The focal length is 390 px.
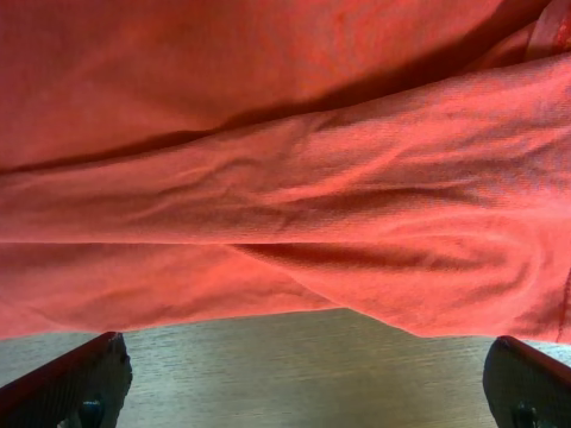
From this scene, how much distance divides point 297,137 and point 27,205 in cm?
16.4

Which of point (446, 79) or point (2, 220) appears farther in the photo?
point (2, 220)

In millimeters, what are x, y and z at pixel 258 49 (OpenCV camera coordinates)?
(-12, -75, 176)

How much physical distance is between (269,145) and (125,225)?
97 millimetres

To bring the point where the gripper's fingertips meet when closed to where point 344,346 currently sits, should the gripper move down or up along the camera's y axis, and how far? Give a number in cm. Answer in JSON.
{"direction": "down", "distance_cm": 4.4}

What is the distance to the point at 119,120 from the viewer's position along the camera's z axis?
0.201m

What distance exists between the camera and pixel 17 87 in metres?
0.205

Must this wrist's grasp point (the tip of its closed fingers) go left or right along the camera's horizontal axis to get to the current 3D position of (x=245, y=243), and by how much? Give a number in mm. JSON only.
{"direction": "left", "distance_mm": 26}

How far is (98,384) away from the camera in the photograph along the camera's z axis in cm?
8.4

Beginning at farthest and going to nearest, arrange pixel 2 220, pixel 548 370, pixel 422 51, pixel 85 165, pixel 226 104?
pixel 2 220, pixel 85 165, pixel 226 104, pixel 422 51, pixel 548 370

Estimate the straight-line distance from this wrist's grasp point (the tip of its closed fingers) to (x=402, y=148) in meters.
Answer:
0.116

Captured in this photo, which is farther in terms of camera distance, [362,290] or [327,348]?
[327,348]

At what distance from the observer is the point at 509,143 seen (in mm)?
167

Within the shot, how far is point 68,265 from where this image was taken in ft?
0.793

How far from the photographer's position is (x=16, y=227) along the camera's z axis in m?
0.238

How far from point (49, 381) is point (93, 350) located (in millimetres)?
14

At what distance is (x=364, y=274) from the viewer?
20.2 cm

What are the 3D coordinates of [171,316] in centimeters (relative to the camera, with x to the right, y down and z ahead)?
(-6.9, 6.3, 24.2)

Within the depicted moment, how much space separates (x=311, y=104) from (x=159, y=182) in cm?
9.0

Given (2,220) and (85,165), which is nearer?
(85,165)

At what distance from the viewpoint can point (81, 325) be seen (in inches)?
10.11

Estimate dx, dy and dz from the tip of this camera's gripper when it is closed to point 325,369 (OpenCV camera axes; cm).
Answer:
(2.0, 6.1, 14.1)

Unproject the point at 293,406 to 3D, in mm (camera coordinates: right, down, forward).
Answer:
(5, 126, 253)

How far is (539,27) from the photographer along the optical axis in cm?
15.0

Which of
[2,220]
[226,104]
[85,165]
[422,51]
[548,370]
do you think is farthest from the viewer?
[2,220]

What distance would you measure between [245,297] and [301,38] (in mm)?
142
